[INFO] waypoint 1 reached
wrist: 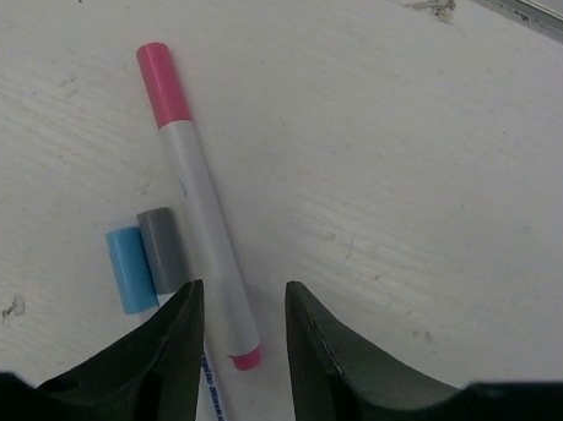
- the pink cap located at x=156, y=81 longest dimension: 3 centimetres.
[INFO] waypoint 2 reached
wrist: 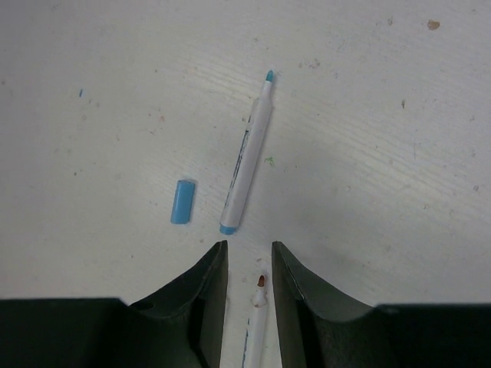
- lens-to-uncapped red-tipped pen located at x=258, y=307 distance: 21 centimetres.
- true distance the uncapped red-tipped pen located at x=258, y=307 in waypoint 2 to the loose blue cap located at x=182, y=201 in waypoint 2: 9 centimetres.
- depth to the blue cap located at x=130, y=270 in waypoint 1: 17 centimetres.
